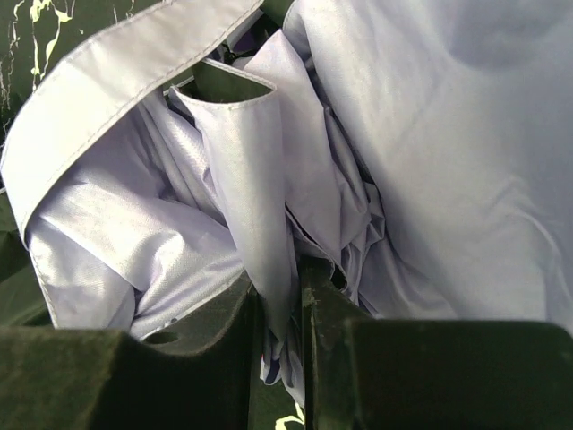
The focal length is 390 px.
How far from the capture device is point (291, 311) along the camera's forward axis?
0.386ft

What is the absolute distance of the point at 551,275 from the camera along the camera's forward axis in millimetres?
158

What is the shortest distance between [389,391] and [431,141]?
0.140 metres

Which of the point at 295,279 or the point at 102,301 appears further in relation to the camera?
the point at 102,301

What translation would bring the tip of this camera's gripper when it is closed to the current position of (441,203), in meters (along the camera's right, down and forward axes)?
(0.067, -0.024, 0.012)

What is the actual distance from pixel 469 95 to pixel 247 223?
0.104 meters

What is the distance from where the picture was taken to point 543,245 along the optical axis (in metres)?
0.156

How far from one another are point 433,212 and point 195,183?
0.322 ft

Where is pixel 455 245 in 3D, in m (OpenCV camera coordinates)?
(0.074, 0.014, 0.167)

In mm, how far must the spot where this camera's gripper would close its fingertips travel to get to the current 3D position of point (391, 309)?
62

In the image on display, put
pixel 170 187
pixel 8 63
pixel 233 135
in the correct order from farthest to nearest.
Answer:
pixel 8 63 → pixel 170 187 → pixel 233 135

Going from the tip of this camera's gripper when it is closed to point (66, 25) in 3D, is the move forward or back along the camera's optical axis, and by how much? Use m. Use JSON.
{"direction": "forward", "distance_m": 0.141}

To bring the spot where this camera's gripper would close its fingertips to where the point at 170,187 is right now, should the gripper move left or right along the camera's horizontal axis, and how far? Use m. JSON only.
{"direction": "left", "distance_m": 0.043}

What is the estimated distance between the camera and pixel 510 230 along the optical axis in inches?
6.30

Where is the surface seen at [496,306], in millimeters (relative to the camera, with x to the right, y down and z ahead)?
(95, 41, 170)

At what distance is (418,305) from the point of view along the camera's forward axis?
18.1 cm

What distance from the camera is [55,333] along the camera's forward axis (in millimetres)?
34

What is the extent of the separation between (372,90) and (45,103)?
0.118 metres

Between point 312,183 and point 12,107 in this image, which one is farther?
point 12,107

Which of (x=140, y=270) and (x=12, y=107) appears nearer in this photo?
(x=140, y=270)

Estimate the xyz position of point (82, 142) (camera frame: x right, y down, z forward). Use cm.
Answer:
(-6.7, -2.4, 13.0)

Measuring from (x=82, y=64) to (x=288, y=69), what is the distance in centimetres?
7.1

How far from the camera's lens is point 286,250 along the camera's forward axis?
11.5 cm

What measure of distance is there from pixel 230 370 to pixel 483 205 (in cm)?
12.8

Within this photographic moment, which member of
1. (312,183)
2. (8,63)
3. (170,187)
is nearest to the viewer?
(312,183)

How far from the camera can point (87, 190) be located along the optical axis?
13.9 centimetres

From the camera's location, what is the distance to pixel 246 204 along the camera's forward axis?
4.06 inches
